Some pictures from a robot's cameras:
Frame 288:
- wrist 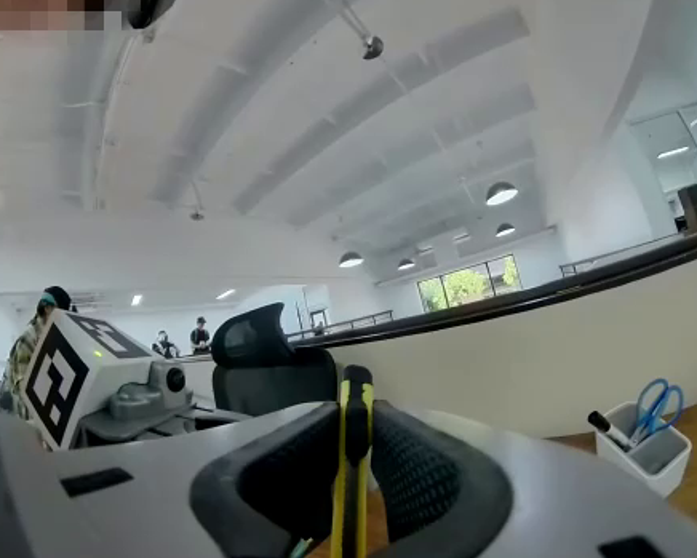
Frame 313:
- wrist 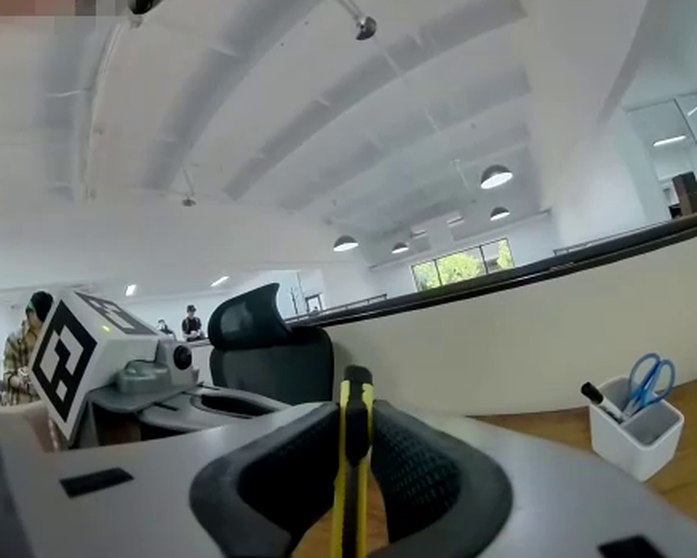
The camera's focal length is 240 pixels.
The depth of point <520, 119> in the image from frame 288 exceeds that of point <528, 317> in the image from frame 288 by 2.60 metres.
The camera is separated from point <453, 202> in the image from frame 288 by 5.07 metres.
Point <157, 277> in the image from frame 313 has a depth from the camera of 4.11 metres.
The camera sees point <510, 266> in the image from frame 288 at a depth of 5.03 metres.
